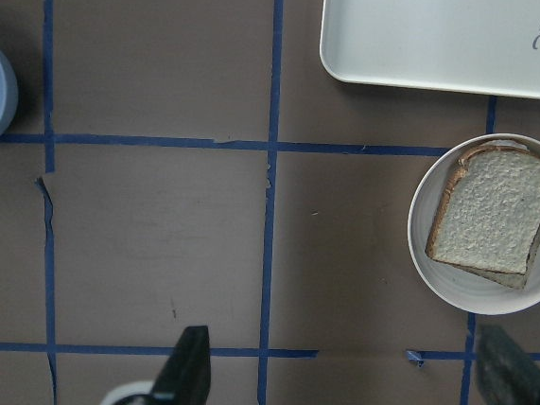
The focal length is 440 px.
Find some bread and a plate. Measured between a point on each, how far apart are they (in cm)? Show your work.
Bread: at (490, 220), depth ≈ 46.1 cm
Plate: at (469, 291), depth ≈ 49.8 cm
Offset in the image plane ≈ 8.6 cm
Depth offset = 49.8 - 46.1 = 3.7 cm
Total distance = √(offset in the image plane² + depth offset²) = √(8.6² + 3.7²) = 9.4 cm
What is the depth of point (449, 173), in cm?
48.7
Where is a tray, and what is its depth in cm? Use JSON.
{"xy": [498, 22], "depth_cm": 47.6}
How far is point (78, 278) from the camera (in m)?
0.49
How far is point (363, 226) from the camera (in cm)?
49.6
